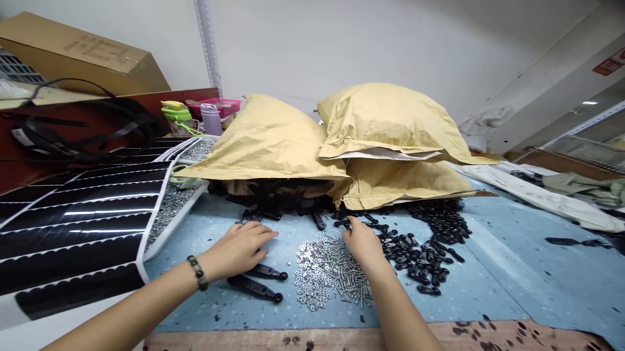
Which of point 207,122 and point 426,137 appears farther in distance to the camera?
point 207,122

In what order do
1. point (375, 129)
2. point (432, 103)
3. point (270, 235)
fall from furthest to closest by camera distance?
point (432, 103)
point (375, 129)
point (270, 235)

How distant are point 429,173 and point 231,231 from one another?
657 millimetres

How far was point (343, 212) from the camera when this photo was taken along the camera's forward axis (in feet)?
1.51

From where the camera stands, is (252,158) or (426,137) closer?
(252,158)

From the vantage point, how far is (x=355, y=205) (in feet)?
1.50

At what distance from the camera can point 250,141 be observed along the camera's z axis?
376mm

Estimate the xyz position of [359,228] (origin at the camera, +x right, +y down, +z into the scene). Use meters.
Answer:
(0.114, 0.158, 0.343)

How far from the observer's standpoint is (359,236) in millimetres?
324

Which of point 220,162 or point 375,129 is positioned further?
point 375,129

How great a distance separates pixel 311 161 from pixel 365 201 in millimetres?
238

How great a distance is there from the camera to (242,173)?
0.33 m

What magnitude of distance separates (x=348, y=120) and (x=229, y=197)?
44.9 centimetres

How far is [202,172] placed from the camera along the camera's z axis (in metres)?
0.33

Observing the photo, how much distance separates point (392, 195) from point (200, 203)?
559 mm

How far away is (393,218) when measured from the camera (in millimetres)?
493

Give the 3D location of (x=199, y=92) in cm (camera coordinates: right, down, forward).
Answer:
(-55.5, -56.5, 78.6)

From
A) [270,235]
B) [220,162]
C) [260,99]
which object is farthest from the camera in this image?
[260,99]

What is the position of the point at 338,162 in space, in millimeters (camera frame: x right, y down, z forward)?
(88, -54, 449)

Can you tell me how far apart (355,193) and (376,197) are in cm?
8.1

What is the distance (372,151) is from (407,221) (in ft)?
1.07

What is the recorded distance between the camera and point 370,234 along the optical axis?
0.33 meters

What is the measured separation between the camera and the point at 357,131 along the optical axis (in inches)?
18.11
